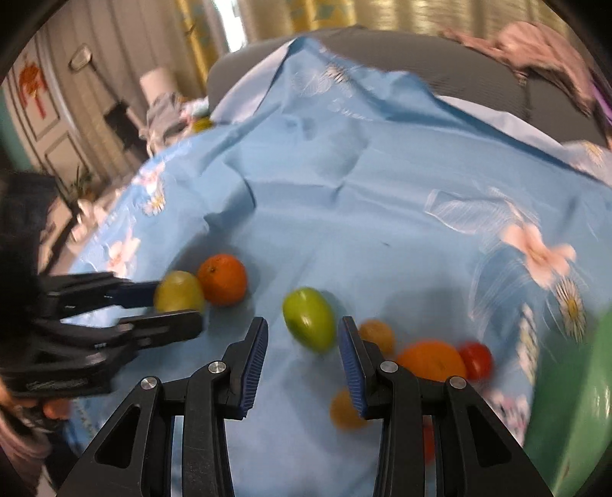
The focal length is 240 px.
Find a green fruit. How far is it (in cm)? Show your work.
Pixel: (306, 313)
Edge pixels: (294, 290), (327, 350)
Size in pixels = sqrt((327 - 294)**2 + (350 - 290)**2) = 68 px
Actual size ~ 4.4 cm
Distance from the camera = focal length * actual size / size in pixels = 240 * 4.4 / 68 = 15.5 cm
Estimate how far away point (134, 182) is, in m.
0.333
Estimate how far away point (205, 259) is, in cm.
20.6
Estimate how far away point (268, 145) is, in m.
0.341
